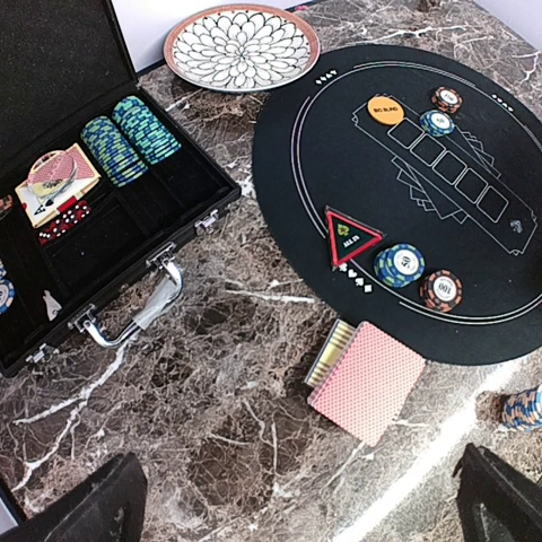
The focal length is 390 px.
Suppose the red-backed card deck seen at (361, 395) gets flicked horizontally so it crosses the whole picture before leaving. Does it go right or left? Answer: Left.
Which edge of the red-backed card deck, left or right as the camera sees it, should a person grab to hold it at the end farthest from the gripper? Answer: Right.
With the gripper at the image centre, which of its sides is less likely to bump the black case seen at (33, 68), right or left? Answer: Right.
